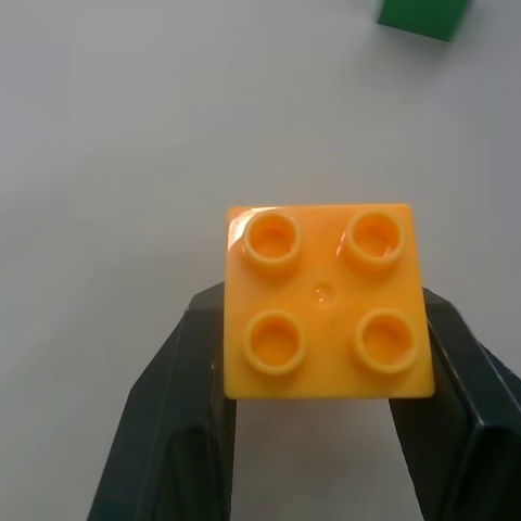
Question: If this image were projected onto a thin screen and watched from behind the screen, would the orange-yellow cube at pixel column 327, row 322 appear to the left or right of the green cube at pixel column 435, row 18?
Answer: Right

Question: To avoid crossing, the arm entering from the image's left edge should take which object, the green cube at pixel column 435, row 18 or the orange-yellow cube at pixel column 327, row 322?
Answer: The orange-yellow cube

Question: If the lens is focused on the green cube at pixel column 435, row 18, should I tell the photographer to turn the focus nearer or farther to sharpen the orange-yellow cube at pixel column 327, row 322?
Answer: Nearer

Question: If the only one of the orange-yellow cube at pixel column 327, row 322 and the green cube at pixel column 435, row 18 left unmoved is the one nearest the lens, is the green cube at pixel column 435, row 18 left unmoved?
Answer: No

